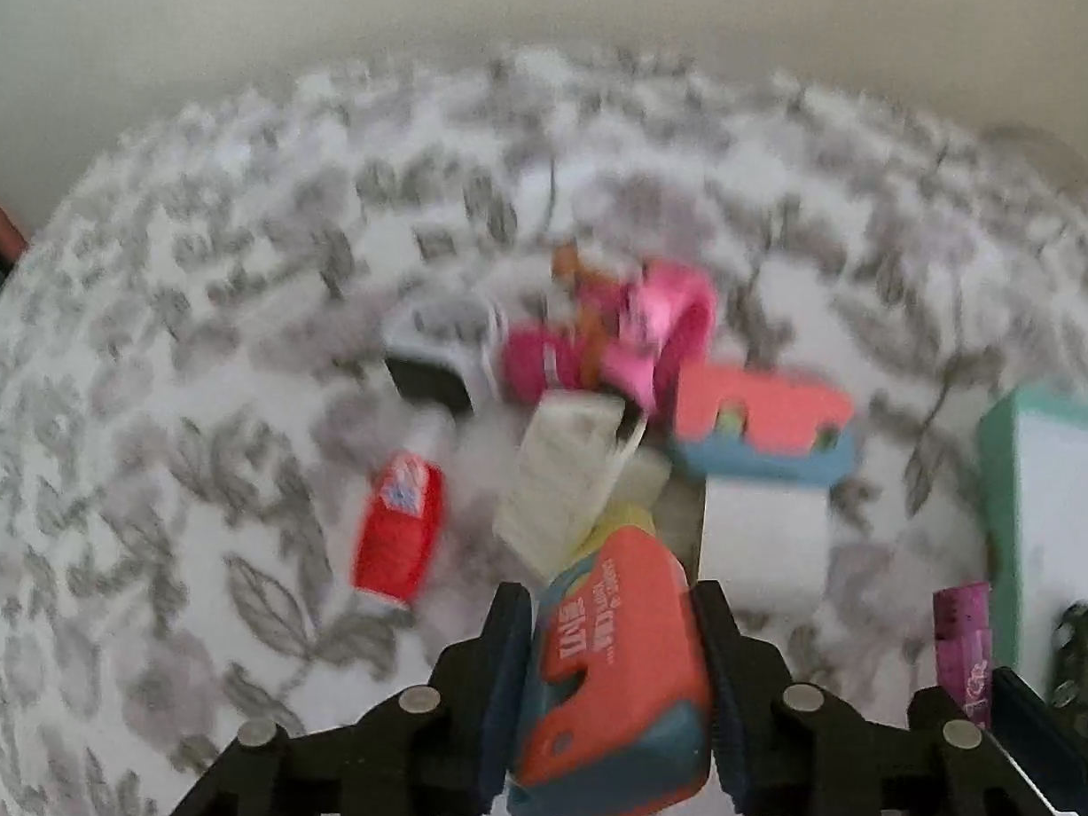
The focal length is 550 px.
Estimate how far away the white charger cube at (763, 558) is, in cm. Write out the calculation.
True size ≈ 4.1 cm
Opposite edges: (758, 609), (771, 483)
Size in the image = √((771 - 758)² + (609 - 483)²) = 127 px
Depth = focal length · true size / size in the image = 550 · 4.1 / 127 = 17.8 cm
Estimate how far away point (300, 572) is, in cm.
17.9
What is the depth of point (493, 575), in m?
0.18
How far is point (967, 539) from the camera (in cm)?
17.8
